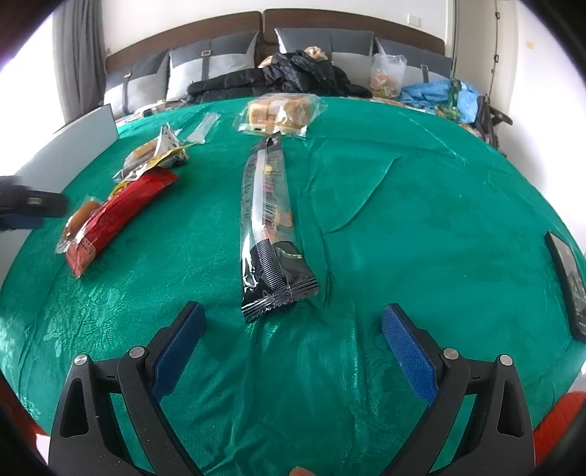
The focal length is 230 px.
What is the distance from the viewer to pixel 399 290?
0.12 metres

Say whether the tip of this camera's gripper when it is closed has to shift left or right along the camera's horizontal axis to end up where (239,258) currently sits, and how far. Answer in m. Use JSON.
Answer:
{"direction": "left", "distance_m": 0.033}

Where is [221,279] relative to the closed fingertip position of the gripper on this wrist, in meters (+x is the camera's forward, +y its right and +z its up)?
(0.001, -0.042, 0.014)

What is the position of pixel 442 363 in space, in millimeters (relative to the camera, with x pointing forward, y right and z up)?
(59, 54, -43)

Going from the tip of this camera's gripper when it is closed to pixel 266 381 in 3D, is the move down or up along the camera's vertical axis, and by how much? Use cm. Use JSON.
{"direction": "down", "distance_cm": 2.8}

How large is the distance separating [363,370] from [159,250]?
5.98 inches

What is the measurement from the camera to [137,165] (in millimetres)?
223

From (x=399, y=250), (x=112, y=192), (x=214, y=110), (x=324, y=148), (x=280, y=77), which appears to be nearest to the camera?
(x=399, y=250)

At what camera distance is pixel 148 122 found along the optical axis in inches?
17.80

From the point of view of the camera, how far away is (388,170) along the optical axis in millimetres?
223

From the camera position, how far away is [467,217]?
0.561 ft

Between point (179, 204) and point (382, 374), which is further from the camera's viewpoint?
point (179, 204)

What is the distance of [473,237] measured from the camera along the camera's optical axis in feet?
0.50

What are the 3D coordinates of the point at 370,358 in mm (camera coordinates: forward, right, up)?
(97, 40, -58)

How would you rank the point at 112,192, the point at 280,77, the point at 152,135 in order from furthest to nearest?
1. the point at 280,77
2. the point at 152,135
3. the point at 112,192

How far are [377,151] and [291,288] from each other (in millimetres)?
233

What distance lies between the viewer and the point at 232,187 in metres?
0.20

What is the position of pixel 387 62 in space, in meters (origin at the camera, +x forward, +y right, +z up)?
(0.896, 0.554, 1.025)

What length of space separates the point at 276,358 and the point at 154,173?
0.631 feet

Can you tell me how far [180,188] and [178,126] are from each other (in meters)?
0.27

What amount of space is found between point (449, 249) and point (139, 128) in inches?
25.41

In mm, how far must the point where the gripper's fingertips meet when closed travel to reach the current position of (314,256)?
34

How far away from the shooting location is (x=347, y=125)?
0.33m

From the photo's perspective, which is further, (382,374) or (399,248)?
(399,248)

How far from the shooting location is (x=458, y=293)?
4.62 inches

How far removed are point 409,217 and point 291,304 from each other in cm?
12.3

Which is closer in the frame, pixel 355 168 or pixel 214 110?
pixel 355 168
